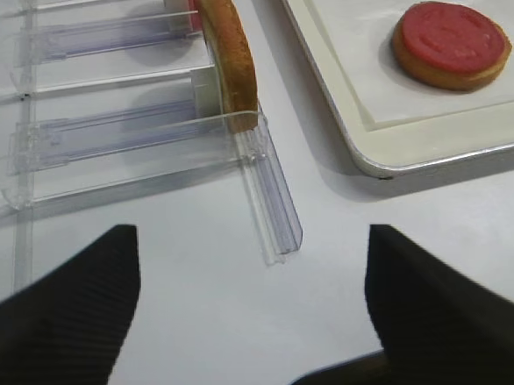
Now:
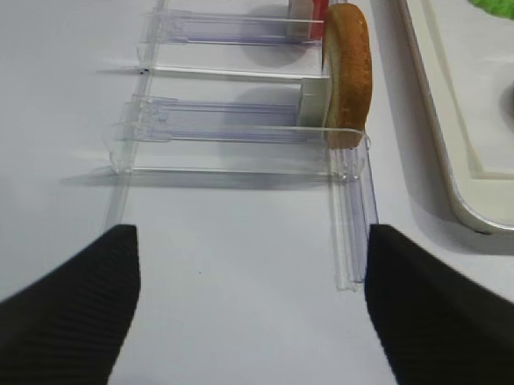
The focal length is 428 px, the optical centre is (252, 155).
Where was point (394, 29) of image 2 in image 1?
[271, 6]
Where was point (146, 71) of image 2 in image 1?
[27, 96]
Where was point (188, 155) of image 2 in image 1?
[91, 173]
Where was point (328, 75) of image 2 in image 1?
[213, 63]
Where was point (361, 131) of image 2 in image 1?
[255, 110]
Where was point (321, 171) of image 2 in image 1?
[230, 157]
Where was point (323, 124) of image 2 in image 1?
[221, 112]
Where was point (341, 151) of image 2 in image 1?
[245, 133]
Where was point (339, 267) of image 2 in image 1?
[264, 244]
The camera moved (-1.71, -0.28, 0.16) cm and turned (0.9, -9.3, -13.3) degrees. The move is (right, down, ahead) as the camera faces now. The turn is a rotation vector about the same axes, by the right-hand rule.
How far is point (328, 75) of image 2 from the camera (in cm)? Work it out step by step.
Match in image 1: (213, 63)
Lens distortion: small
Without the rotation = (213, 63) rotated by (-0.9, 9.3, 13.3) degrees = (303, 71)
Shift in x = 303 - 328 = -25 px
Pixels from centre = 303 - 252 = 51 px
Depth = (focal length · move right - pixels from centre · move ahead) / shift = (428 · (-1.71) - 51 · 0.16) / (-25) = (-731.88 - 8.16) / (-25) = -740.04 / (-25) = 29.6 cm
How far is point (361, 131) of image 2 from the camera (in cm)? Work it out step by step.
Match in image 1: (255, 110)
Lens distortion: small
Without the rotation = (255, 110) rotated by (-0.9, 9.3, 13.3) degrees = (334, 126)
Shift in x = 334 - 361 = -27 px
Pixels from centre = 334 - 252 = 82 px
Depth = (focal length · move right - pixels from centre · move ahead) / shift = (428 · (-1.71) - 82 · 0.16) / (-27) = (-731.88 - 13.12) / (-27) = -745 / (-27) = 27.6 cm
